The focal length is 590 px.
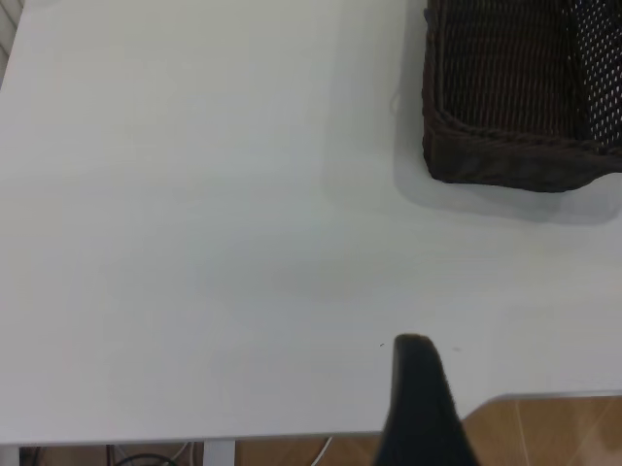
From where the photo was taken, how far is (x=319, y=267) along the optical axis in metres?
0.51

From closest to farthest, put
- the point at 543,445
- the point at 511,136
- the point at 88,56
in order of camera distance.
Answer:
the point at 511,136 → the point at 88,56 → the point at 543,445

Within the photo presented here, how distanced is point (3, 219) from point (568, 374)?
48.4cm

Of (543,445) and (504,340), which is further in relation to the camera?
(543,445)

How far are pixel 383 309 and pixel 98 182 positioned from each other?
277 millimetres

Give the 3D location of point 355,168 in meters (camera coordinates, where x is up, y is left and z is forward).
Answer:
(0.067, -0.035, 0.550)

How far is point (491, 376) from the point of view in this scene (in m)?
0.47

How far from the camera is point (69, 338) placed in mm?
473

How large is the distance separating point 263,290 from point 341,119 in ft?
0.62

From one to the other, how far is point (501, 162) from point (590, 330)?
155mm

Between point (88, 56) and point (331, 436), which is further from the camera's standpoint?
point (88, 56)

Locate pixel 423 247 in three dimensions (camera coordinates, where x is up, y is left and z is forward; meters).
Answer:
(-0.006, -0.092, 0.516)

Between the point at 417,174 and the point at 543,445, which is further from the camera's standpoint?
the point at 543,445

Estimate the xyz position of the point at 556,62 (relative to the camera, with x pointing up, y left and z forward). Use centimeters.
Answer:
(17.6, -23.6, 59.4)

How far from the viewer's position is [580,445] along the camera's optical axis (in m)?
1.04

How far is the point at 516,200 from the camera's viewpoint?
1.768 ft

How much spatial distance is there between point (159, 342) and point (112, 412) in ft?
0.20

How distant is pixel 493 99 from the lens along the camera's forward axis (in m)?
0.57

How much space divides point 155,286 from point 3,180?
177mm

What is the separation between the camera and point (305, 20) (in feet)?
2.06

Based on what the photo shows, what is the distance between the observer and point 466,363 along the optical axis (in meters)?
0.47

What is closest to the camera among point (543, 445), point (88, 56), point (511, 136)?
point (511, 136)

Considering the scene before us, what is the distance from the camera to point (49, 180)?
0.54 meters
